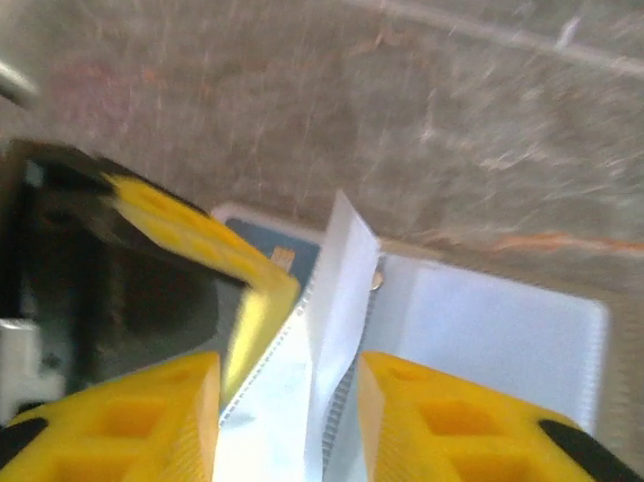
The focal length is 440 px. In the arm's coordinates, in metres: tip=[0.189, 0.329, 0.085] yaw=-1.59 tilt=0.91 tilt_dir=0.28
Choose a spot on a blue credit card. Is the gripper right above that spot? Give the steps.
Blue credit card: at (296, 255)
Spot straight below the gripper: (354, 379)
Offset right in the image ≈ -0.020 m
Offset up in the image ≈ 0.044 m
Image right, in the arm's axes = (cos(yaw), sin(yaw)) = (cos(-1.59), sin(-1.59)) = (-0.019, -1.000)
Image up, in the arm's axes = (-sin(yaw), cos(yaw)) = (1.000, -0.019)
Move = offset right × image right + offset up × image up = -0.020 × (-0.019, -1.000) + 0.044 × (1.000, -0.019) = (0.044, 0.019) m
New position = tip + move = (0.189, 0.329) + (0.044, 0.019) = (0.233, 0.348) m
Distance to move = √(0.044² + 0.019²) = 0.048 m
Lined up (within 0.02 m)? 0.048 ≥ 0.02, so no
